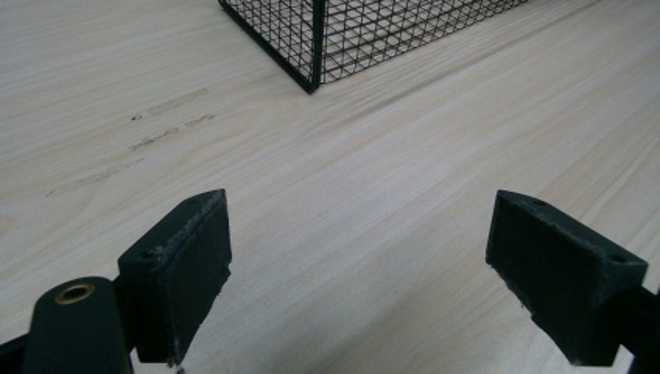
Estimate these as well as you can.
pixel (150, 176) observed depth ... 7.5 in
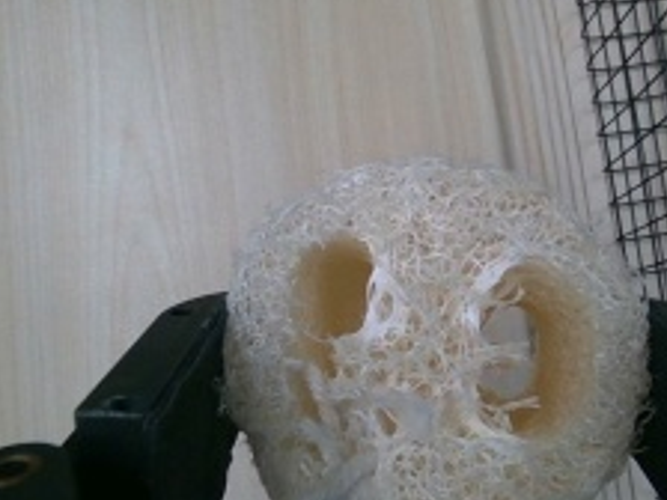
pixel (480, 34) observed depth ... 9.8 in
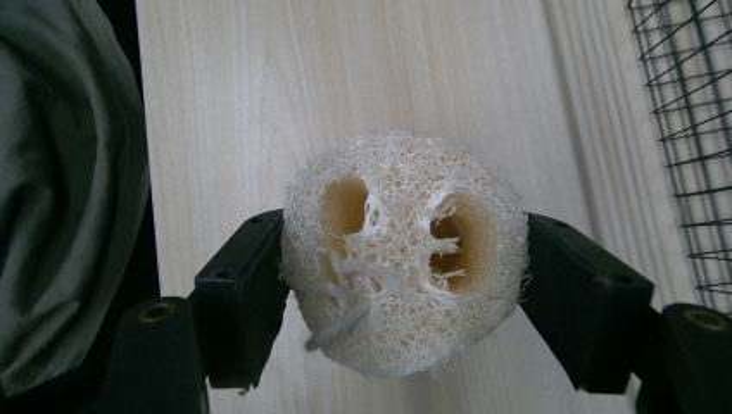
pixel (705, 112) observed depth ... 6.7 in
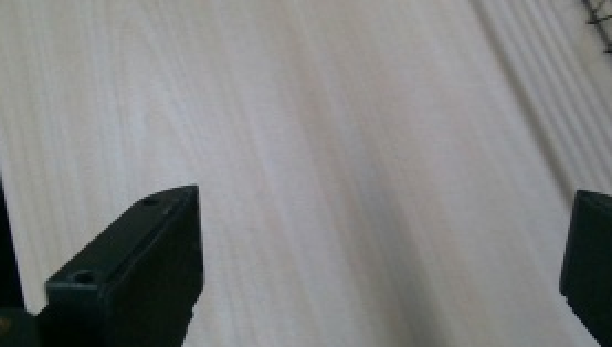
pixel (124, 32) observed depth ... 8.4 in
